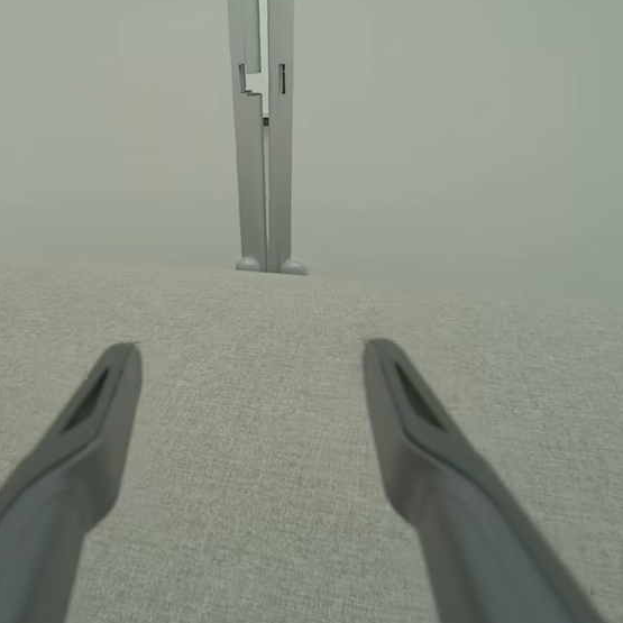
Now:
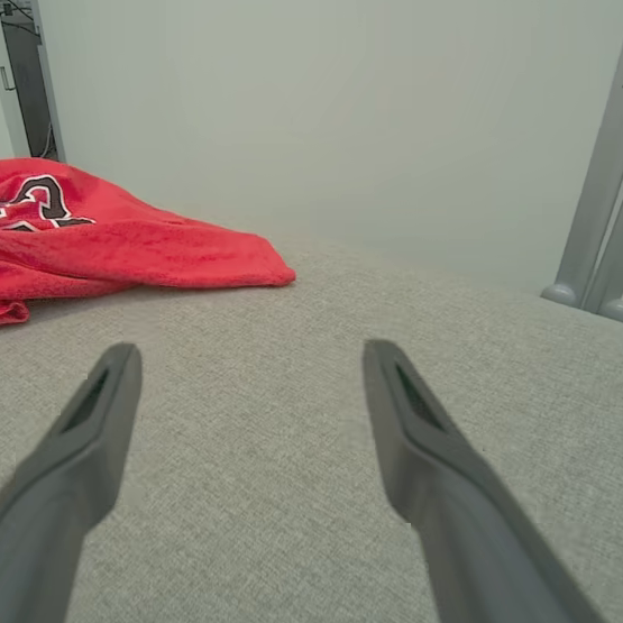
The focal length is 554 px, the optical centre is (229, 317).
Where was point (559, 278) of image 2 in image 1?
[244, 253]
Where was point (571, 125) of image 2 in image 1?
[212, 127]
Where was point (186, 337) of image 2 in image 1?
out of view
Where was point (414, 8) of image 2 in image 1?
[67, 44]
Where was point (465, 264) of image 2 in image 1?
[170, 256]
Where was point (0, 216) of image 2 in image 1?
out of view
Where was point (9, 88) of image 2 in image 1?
out of view
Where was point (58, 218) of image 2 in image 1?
out of view
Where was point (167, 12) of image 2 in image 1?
out of view
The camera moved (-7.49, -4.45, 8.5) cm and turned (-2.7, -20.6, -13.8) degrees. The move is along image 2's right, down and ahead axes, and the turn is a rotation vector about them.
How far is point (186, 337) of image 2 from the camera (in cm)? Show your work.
Same point in image 1: out of view, so can't triangulate
Depth ≈ 34.8 cm
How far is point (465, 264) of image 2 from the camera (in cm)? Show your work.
Same point in image 1: (170, 256)
Lens distortion: small
Corrected for the turn = (170, 256) rotated by (2.7, 20.6, 13.8) degrees = (391, 239)
Parallax in x = 391 − 465 = -74 px
Pixels from centre = 391 − 229 = 162 px
Depth = (focal length × move right − pixels from centre × move ahead) / parallax = (554 × (-7.49) − 162 × 8.5) / (-74) = (-4149.46 − 1377) / (-74) = -5526.46 / (-74) = 74.7 cm
